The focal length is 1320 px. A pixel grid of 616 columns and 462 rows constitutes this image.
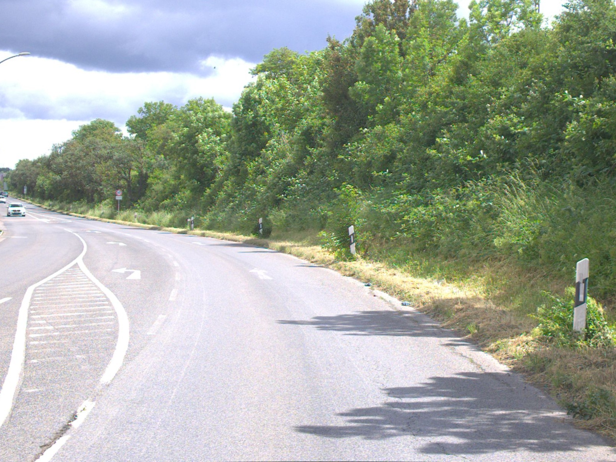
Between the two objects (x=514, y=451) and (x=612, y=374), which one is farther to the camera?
(x=612, y=374)

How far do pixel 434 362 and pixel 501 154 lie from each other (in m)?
15.4

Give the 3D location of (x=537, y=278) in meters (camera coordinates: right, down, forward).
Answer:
(3.58, 0.74, 20.60)

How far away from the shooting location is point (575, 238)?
61.8 feet

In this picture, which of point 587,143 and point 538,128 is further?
point 538,128

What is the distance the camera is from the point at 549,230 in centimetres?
2026

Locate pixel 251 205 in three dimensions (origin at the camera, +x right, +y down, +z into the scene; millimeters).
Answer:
(-3190, -1436, 74694)

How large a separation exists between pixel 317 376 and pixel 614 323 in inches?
162

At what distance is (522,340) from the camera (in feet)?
47.2

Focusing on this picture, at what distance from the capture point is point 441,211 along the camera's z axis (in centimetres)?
2868

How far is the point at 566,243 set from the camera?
1889 centimetres

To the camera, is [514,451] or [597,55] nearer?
[514,451]

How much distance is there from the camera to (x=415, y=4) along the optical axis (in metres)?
52.6

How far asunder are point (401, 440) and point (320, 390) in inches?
95.5

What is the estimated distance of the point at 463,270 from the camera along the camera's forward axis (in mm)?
24529

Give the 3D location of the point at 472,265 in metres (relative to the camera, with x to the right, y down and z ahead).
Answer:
(3.14, 0.66, 25.19)

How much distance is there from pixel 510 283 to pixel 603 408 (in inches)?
452

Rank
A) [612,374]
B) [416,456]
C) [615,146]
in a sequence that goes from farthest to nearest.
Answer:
1. [615,146]
2. [612,374]
3. [416,456]

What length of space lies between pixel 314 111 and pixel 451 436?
2494 inches

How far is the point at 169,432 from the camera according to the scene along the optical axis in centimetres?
900

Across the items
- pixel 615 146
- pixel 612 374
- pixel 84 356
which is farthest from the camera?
pixel 615 146

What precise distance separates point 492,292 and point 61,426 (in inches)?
495

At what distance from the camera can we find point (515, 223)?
23710 millimetres
